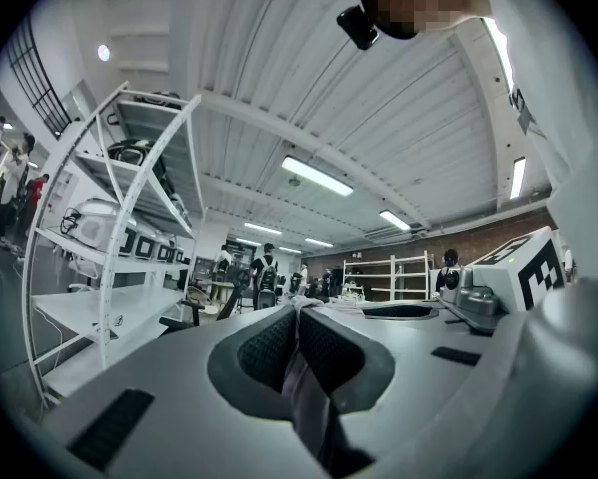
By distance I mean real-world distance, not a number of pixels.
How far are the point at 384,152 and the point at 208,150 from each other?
9.208ft

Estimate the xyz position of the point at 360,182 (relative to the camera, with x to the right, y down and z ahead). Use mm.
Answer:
(1115, -1022, 2518)

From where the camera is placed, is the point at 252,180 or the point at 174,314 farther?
the point at 252,180

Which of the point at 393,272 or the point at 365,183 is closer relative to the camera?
the point at 365,183

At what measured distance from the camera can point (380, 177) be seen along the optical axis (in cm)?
232.3

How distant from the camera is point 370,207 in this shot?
329.5 cm

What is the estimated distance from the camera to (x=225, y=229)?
544.4 centimetres

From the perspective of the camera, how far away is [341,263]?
5.360 meters

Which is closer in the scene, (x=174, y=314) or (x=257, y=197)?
(x=174, y=314)

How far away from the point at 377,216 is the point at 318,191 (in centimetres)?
180.1

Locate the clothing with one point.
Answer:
(299, 376)

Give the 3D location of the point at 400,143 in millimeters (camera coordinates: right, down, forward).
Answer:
(1364, -1263, 1583)

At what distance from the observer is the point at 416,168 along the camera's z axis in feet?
6.281

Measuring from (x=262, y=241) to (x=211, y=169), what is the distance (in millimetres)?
3104

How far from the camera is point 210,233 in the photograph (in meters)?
5.177

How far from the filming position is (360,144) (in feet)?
5.793

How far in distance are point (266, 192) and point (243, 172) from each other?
0.769 meters

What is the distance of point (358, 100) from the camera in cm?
118.5
